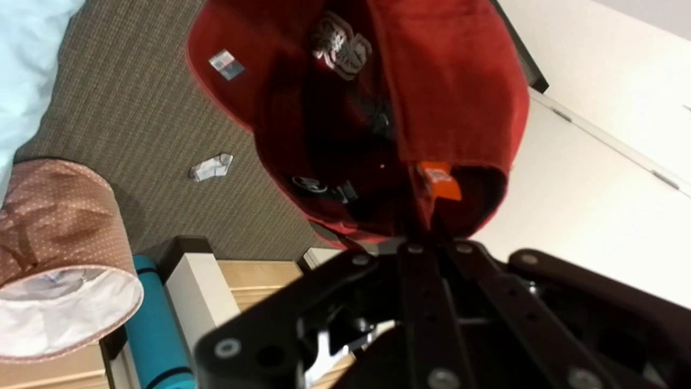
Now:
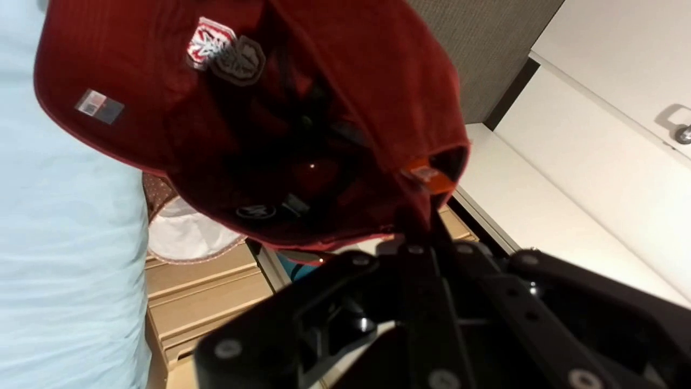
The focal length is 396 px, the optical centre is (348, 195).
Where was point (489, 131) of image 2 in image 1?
hidden
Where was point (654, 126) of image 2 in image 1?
hidden
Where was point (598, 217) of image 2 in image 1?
hidden
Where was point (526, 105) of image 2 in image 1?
hidden
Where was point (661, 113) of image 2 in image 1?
hidden
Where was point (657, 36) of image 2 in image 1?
[525, 209]
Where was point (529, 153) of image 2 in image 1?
hidden
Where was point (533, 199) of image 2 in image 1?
hidden
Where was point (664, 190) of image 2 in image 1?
hidden
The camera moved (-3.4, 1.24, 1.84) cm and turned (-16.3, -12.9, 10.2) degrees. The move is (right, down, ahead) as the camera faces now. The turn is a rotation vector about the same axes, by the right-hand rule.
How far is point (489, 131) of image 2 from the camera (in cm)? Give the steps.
In image 1: hidden, so can't triangulate
Depth ≈ 274.7 cm
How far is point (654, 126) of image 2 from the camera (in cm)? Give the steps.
In image 1: hidden, so can't triangulate
Depth ≈ 214.5 cm
